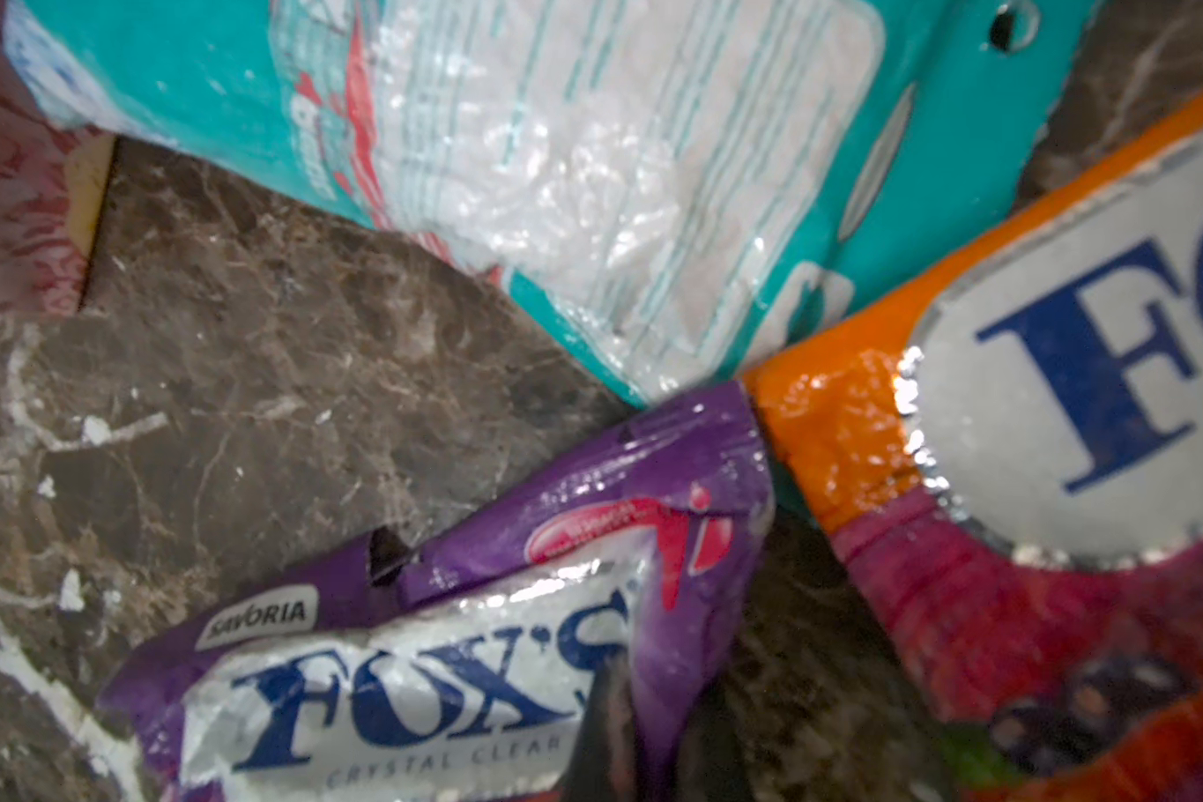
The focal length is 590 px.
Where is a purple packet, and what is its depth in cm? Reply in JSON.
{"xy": [356, 719], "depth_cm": 9.7}
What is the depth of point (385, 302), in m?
0.119
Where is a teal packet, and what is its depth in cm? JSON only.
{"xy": [679, 69], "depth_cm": 7.0}
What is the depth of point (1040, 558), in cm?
6.7
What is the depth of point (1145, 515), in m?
0.062
